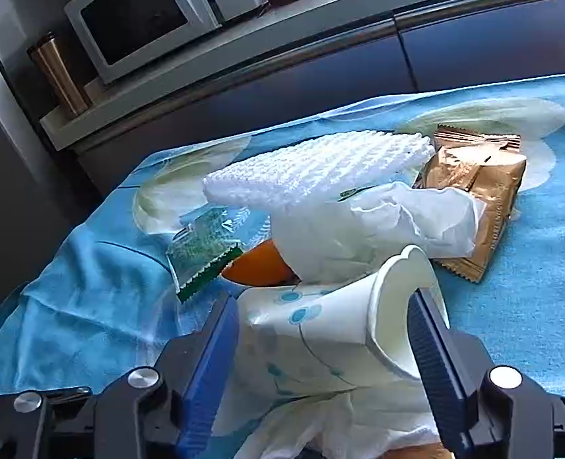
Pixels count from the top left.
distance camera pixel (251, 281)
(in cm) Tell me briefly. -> Relative to the camera, pixel (251, 281) sits at a depth of 24.5 cm.
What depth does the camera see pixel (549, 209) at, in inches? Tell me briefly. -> Pixel (549, 209) sits 7.6 in from the camera.
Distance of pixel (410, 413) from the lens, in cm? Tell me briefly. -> Measured from the camera, pixel (410, 413) is 11.8 cm away.
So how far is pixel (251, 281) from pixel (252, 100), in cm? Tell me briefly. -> The Euclidean distance from pixel (251, 281) to pixel (252, 100) measures 48.2 cm.
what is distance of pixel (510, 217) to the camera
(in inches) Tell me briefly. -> From the viewpoint of this photo, pixel (510, 217) is 8.0 in away.
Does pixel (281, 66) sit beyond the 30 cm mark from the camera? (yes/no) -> Yes.
